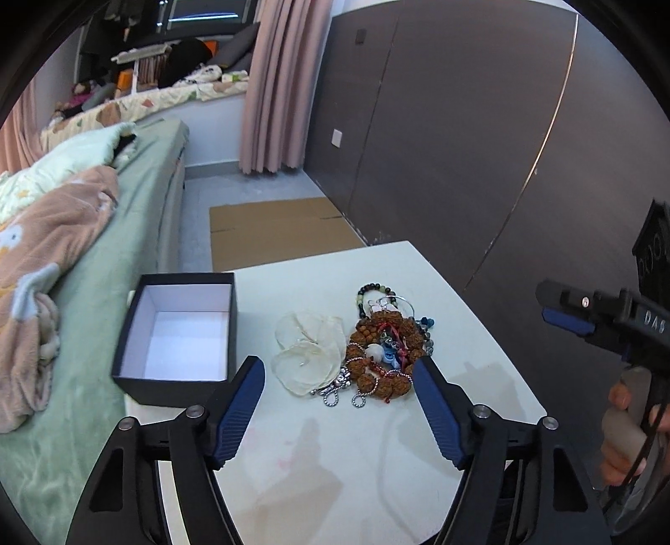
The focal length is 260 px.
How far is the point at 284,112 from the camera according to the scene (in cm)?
123.2

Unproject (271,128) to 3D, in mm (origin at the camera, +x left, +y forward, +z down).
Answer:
(391, 1277, -974)

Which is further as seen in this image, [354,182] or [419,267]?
[354,182]

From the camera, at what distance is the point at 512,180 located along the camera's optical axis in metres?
0.506

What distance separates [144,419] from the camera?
6.47 inches

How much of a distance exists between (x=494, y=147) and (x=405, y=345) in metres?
0.625

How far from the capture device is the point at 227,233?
107.0 centimetres

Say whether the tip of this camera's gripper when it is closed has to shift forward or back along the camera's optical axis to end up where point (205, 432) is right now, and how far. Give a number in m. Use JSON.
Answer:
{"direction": "back", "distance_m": 0.067}

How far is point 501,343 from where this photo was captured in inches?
24.90

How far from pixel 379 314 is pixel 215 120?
1625 mm

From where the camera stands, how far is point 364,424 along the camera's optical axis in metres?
0.215

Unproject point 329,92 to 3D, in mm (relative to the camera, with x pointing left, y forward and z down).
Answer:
(41, 1160, -1147)

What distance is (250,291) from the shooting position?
0.299m

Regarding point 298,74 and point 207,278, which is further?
point 298,74

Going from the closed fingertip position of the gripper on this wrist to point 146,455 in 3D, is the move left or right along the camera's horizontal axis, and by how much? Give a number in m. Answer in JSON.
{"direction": "left", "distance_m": 0.061}

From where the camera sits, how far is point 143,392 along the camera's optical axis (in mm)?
153

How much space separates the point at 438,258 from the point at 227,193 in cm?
119.0

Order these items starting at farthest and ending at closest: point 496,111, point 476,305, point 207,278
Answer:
point 476,305, point 496,111, point 207,278

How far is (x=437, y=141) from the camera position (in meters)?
0.688

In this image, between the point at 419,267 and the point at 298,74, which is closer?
the point at 419,267

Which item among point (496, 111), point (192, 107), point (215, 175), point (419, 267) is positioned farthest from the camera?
point (215, 175)

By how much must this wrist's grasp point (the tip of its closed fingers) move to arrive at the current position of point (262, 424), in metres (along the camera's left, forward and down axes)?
(0.065, 0.067, 0.081)

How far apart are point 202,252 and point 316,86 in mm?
1259

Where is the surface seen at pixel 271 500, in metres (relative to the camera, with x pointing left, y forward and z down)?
(0.052, 0.151, 0.167)

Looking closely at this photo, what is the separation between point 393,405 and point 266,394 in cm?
12.3

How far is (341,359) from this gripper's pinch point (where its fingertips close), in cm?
11.3

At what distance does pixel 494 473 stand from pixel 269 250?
1.068 meters
